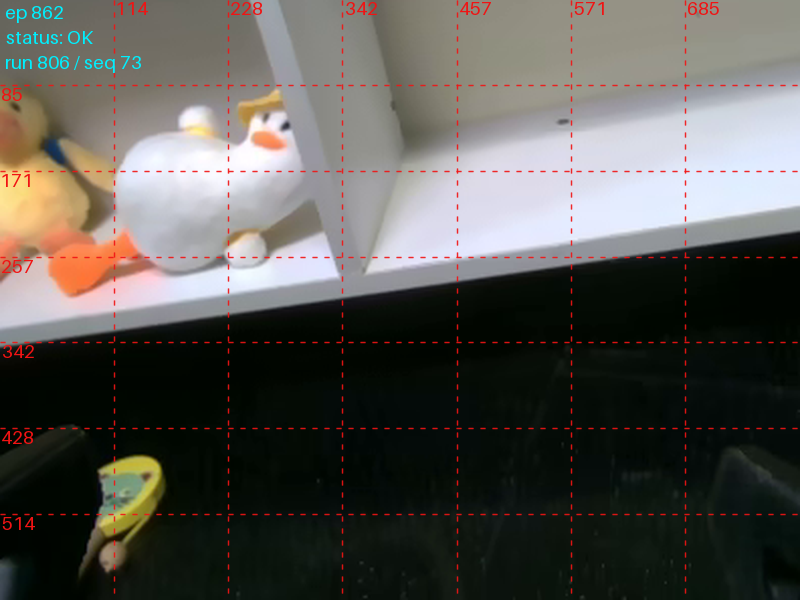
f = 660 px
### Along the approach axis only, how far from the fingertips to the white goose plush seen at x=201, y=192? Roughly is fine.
Around 24 cm.

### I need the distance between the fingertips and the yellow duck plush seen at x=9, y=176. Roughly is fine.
Around 44 cm.

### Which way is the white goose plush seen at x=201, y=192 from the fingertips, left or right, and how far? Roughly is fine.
11 cm left.

